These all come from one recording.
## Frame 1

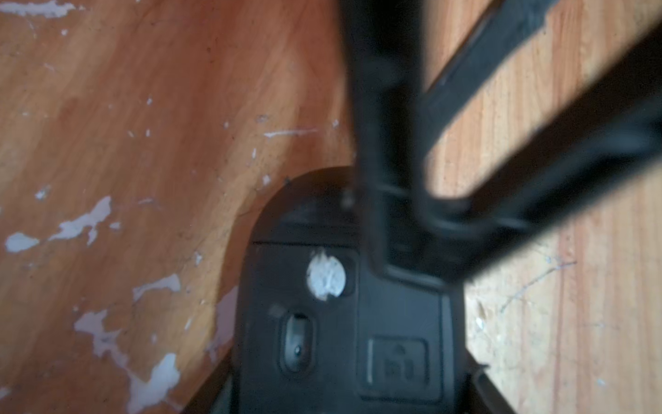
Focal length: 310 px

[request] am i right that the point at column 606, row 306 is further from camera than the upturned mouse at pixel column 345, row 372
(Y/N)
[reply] Y.
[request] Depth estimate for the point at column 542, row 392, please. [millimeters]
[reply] 108 mm.
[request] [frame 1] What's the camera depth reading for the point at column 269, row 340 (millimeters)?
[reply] 77 mm.
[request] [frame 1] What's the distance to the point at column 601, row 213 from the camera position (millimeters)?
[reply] 124 mm.
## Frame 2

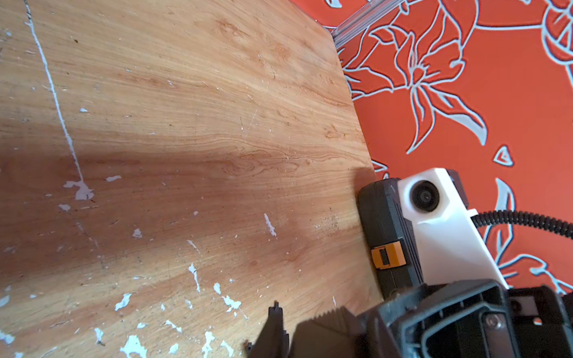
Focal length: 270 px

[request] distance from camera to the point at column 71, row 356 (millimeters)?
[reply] 180 mm.
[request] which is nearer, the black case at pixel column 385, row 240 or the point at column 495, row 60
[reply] The black case at pixel column 385, row 240.
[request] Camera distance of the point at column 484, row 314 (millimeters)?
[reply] 137 mm.
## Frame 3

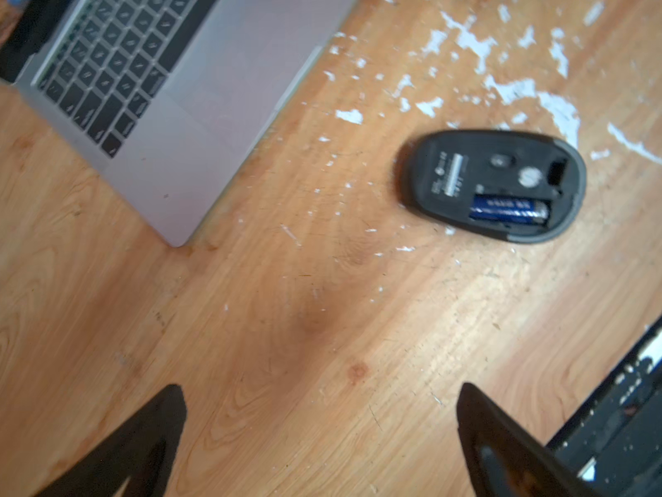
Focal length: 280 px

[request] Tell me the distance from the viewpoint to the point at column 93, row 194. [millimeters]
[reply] 228 mm.
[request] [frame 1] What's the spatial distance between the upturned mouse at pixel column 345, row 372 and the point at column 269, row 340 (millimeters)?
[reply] 19 mm.
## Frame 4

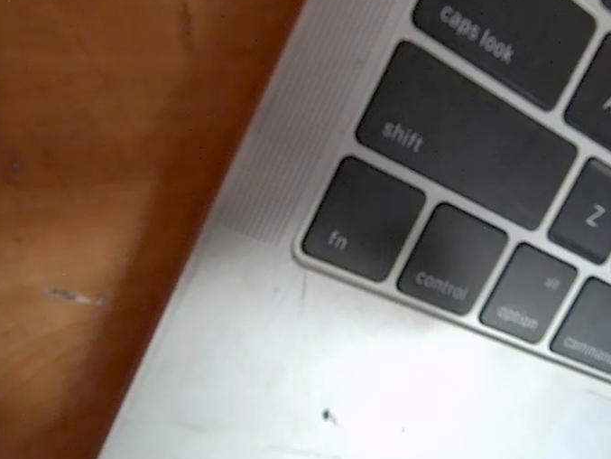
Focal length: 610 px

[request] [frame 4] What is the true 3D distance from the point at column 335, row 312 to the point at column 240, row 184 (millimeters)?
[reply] 27 mm.
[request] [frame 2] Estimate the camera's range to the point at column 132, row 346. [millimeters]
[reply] 201 mm.
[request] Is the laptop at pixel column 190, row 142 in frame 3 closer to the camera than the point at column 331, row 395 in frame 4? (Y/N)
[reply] N.
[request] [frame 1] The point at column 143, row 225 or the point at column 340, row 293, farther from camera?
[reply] The point at column 143, row 225.
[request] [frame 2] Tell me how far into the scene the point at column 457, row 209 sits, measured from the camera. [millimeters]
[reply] 179 mm.
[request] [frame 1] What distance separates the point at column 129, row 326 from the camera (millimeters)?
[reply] 105 mm.
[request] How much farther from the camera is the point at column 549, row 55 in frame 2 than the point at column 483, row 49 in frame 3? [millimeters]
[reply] 282 mm.
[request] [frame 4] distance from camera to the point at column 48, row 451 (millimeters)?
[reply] 104 mm.
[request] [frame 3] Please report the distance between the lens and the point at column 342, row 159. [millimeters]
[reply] 204 mm.
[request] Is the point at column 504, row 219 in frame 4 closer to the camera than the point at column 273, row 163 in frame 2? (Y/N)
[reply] Y.
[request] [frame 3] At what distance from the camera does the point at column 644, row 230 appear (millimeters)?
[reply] 182 mm.
